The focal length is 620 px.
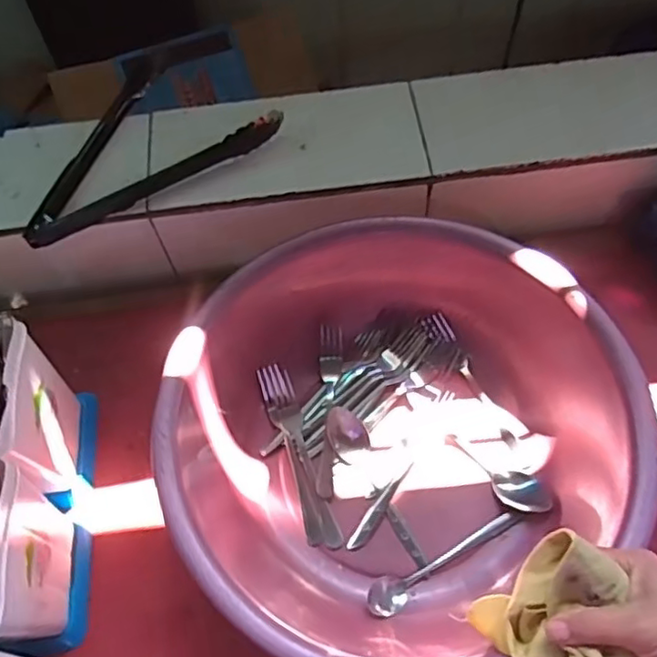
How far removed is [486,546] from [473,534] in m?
0.015

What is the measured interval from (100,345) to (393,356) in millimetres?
325

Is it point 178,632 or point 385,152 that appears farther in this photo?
point 385,152

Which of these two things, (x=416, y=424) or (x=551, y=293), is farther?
(x=416, y=424)

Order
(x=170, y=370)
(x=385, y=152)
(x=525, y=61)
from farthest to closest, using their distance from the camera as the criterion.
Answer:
(x=525, y=61), (x=385, y=152), (x=170, y=370)

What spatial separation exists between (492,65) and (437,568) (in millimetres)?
1546

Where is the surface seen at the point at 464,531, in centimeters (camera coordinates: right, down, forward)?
(12.6, 18.8, 57.3)

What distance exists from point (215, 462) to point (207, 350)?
0.102 meters

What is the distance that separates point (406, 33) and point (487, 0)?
21.9cm

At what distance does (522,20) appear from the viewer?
1646 millimetres

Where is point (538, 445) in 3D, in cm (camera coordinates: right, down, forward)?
(20.2, 11.3, 59.8)

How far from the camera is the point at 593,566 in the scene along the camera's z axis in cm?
38.0

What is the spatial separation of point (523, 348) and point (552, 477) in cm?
12.4

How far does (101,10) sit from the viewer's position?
1.471 meters

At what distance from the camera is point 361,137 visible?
69.7 centimetres

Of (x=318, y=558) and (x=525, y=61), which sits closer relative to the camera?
(x=318, y=558)

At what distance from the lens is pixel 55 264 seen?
716 mm

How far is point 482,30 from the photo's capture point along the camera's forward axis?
1.651 m

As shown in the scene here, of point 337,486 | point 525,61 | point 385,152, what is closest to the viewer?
point 337,486

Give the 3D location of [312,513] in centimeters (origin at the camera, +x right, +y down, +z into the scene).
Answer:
(-1.5, 17.5, 58.7)

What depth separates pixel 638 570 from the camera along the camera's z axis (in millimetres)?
383

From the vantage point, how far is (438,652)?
17.53 inches

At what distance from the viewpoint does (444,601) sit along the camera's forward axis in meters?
0.539
